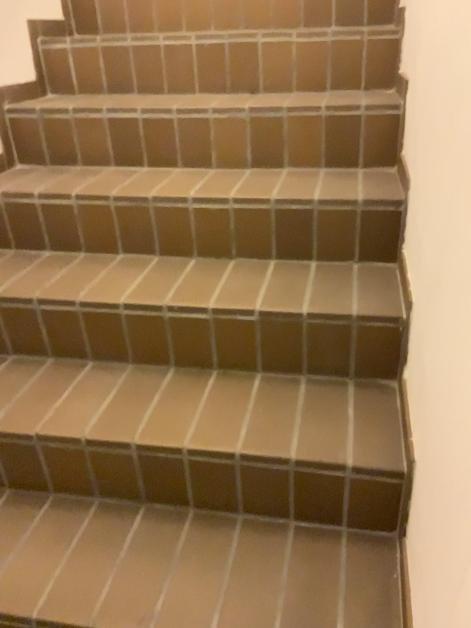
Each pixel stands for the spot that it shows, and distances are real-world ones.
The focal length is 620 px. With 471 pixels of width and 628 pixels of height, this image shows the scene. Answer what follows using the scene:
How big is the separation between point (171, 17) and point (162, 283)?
1191 mm

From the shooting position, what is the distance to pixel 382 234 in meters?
1.52

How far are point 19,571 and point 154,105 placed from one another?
4.17ft

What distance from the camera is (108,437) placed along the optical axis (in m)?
1.26

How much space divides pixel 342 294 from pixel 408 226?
211 millimetres

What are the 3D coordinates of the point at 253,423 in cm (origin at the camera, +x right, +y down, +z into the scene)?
(4, 23, 128)

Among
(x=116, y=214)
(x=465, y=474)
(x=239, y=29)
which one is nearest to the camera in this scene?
(x=465, y=474)

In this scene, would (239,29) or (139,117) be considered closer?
(139,117)

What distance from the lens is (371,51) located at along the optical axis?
6.15 ft

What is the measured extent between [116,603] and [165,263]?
815 mm

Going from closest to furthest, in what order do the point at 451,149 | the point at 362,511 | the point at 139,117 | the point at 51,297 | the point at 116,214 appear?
the point at 451,149, the point at 362,511, the point at 51,297, the point at 116,214, the point at 139,117

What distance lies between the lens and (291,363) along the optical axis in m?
1.43

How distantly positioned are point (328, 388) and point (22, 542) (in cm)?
71

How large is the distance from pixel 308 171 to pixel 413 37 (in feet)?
1.43

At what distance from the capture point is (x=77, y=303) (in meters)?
1.46

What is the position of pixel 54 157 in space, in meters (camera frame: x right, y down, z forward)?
(-0.57, -0.49, 1.91)

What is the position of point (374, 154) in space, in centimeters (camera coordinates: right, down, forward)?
(39, -45, 171)

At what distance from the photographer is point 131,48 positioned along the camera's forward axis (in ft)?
6.53

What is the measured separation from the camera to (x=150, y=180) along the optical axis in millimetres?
1710

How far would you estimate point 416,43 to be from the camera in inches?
52.8

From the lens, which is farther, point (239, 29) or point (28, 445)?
point (239, 29)

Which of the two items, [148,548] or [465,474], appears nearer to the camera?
[465,474]

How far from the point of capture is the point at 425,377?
1002 millimetres
